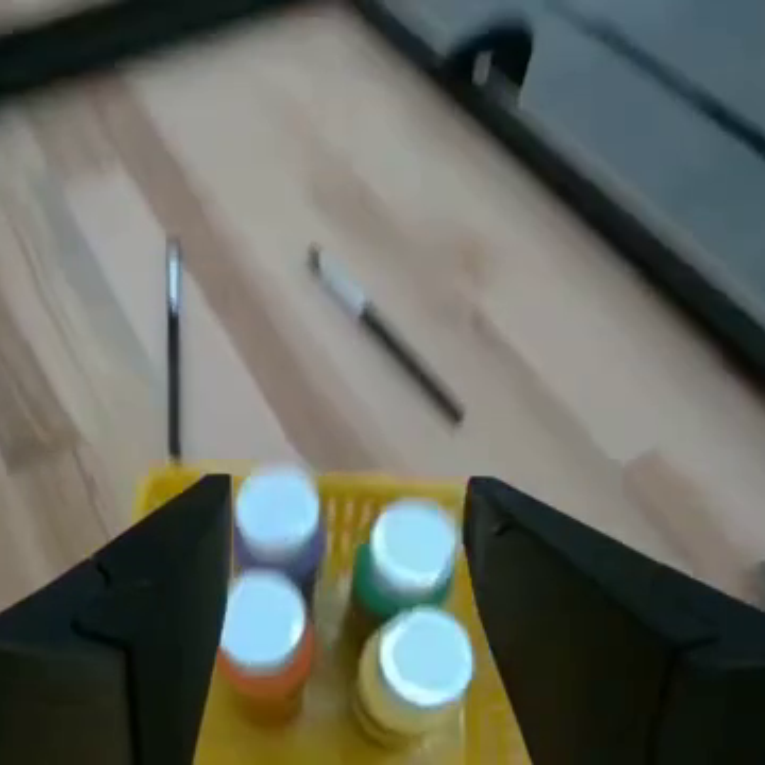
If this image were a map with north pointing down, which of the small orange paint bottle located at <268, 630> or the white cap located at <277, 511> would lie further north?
the small orange paint bottle
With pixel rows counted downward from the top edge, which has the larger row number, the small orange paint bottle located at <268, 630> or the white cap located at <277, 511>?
the small orange paint bottle
